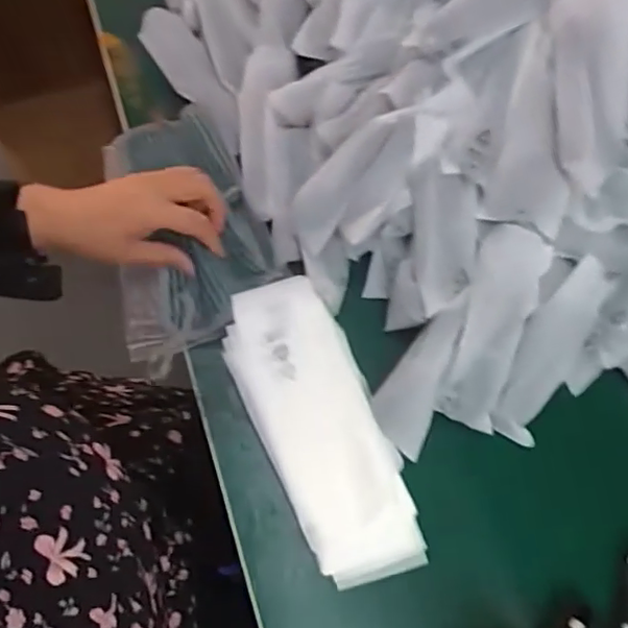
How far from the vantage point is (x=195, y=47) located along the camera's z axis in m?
0.58

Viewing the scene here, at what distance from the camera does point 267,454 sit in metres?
0.47

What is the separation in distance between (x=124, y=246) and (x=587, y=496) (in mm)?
410

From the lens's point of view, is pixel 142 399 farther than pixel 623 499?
Yes

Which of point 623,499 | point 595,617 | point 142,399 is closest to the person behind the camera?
point 595,617

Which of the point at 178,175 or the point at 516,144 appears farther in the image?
the point at 178,175

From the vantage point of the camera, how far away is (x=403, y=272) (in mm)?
486

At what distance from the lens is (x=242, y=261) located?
52.0 centimetres

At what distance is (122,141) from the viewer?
1.803 ft

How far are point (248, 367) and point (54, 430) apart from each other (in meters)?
0.18

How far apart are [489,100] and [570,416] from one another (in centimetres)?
25.8

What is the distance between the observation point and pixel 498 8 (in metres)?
0.46

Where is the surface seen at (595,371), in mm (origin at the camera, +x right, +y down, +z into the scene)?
(230, 47, 500)

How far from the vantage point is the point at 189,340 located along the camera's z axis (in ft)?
1.60

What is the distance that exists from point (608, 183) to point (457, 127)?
118 mm

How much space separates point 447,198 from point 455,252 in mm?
42

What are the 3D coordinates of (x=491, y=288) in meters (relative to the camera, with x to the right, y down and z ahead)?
(0.137, -0.020, 0.471)

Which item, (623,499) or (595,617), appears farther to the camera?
(623,499)

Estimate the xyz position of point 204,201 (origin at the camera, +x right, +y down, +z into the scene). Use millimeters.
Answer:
(-89, -92, 500)

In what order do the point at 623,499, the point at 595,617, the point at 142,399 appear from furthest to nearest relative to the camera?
the point at 142,399, the point at 623,499, the point at 595,617

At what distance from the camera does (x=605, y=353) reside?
49.6cm

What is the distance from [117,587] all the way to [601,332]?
0.40 m

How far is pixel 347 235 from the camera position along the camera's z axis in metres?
0.48
